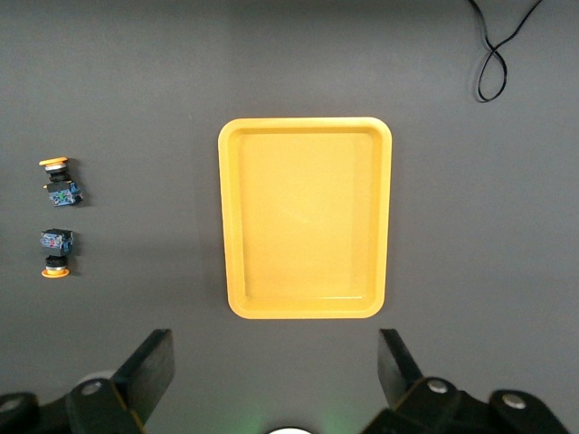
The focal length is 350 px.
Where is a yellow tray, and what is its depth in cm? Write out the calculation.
Location: (306, 217)
Edge pixels: (305, 118), (307, 318)
Size in the image = √((307 - 305)² + (318 - 118)²) = 200 px
True size ≈ 33.5 cm
Depth = focal length · true size / size in the image = 350 · 33.5 / 200 = 58.6 cm
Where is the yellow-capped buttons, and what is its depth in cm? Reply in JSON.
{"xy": [59, 181], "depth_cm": 56.1}
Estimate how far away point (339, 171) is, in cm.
56.7
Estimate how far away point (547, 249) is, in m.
0.59
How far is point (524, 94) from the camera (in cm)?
53.7
